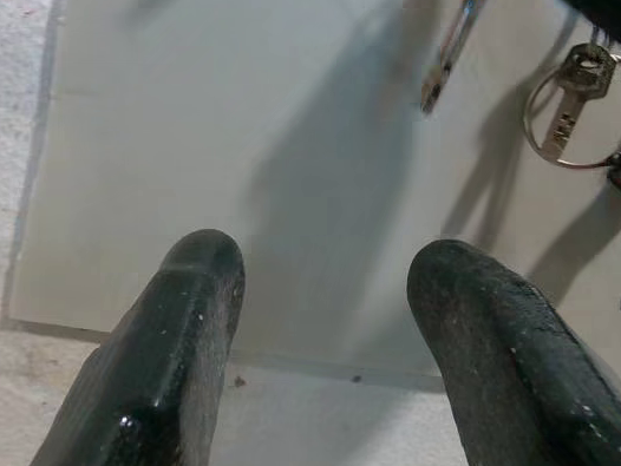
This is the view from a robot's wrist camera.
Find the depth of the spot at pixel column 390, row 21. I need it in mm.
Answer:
161 mm
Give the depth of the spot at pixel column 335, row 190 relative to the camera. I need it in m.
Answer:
0.180 m
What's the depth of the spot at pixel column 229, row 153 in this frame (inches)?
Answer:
6.5 in
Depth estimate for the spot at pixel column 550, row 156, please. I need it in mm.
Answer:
191 mm
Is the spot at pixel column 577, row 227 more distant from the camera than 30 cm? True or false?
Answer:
false
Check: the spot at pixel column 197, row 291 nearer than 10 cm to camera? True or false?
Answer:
true
